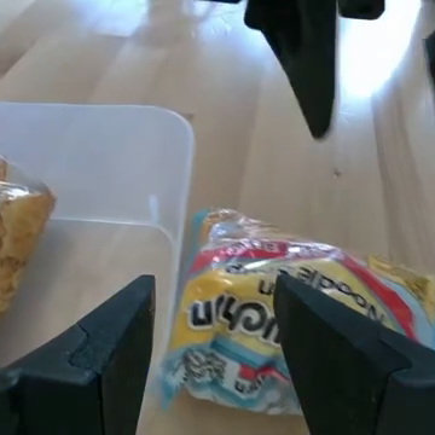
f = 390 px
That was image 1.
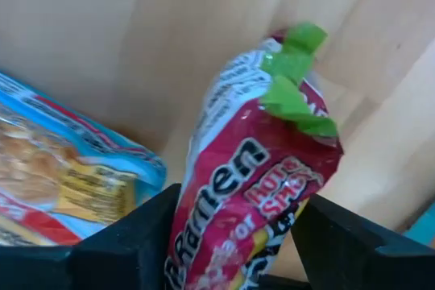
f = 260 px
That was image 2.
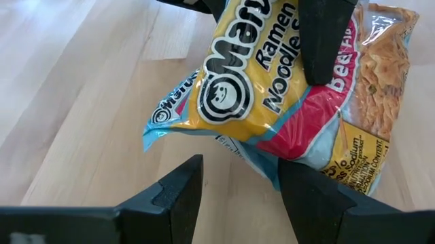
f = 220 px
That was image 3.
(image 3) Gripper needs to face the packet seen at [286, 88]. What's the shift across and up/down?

right: 0.018 m, up: 0.037 m

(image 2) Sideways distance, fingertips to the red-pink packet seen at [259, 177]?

right: 0.003 m

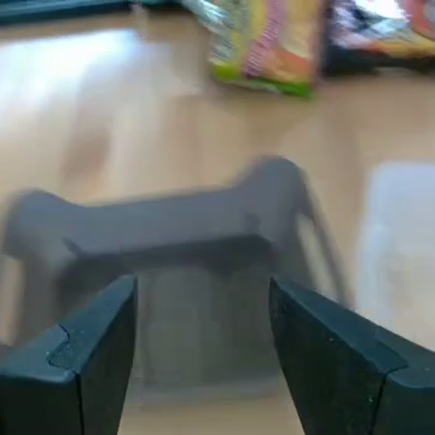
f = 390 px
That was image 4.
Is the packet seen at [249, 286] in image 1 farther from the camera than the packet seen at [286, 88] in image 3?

yep

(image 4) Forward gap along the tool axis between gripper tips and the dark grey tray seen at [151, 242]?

0.197 m

